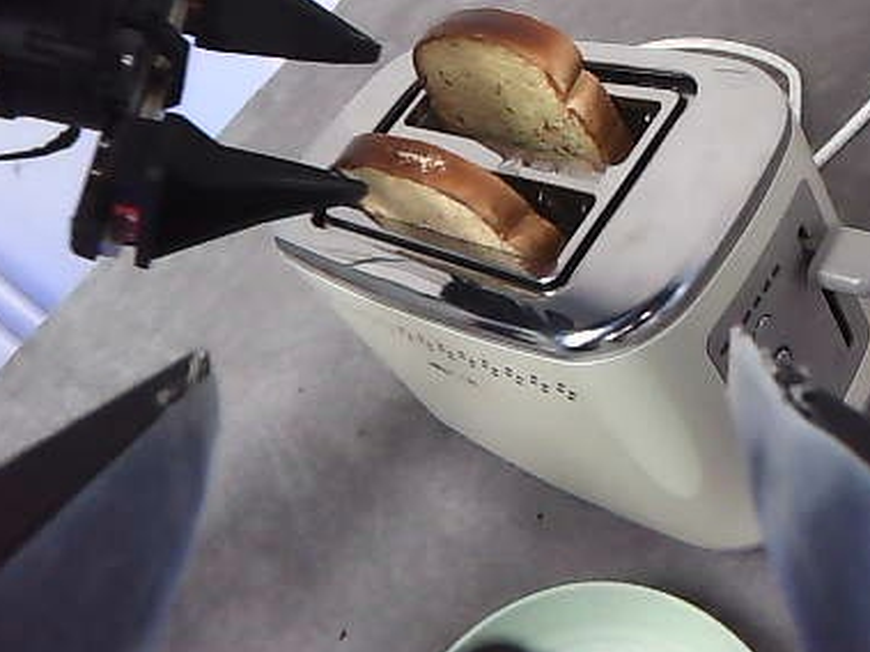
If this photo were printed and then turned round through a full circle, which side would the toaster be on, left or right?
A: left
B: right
B: right

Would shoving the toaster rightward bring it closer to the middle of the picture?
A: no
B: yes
A: no

